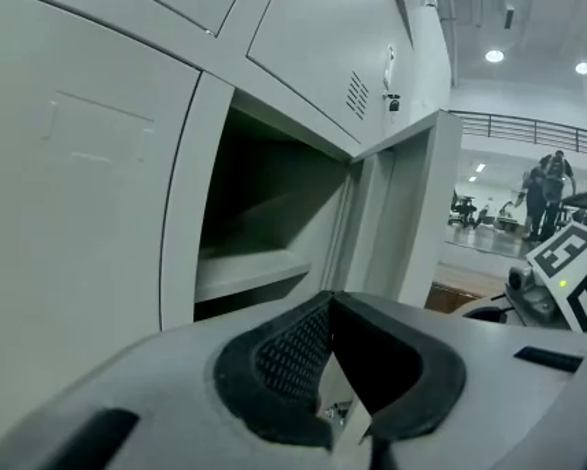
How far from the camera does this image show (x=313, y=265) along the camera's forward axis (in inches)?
16.68

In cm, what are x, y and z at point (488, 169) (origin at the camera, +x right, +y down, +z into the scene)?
(541.7, -160.4, 401.0)

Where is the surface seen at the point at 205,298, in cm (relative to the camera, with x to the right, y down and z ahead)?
(-10.8, 7.9, 25.2)

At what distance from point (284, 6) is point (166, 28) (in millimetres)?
128

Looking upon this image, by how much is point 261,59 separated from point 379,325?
21.3 centimetres

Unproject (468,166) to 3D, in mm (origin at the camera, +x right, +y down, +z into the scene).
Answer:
(4927, -1759, 4349)

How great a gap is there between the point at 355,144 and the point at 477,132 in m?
6.915

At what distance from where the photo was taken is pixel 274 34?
0.140m

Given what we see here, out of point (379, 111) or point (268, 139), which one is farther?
point (268, 139)

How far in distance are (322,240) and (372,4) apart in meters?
0.486

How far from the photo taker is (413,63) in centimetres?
45.7

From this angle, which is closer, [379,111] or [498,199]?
[379,111]

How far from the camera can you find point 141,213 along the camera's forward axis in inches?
4.98

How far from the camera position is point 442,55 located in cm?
55.8

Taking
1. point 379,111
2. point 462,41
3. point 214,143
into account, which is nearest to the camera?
point 214,143

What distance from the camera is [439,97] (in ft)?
1.973

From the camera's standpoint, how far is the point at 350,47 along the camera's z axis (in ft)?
0.728

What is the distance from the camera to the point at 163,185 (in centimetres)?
13.2

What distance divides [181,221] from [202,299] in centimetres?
13.4

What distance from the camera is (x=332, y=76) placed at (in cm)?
21.8

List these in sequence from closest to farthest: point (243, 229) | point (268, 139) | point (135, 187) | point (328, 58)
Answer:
1. point (135, 187)
2. point (328, 58)
3. point (268, 139)
4. point (243, 229)

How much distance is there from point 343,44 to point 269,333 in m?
0.343

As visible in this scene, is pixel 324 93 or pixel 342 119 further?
pixel 342 119
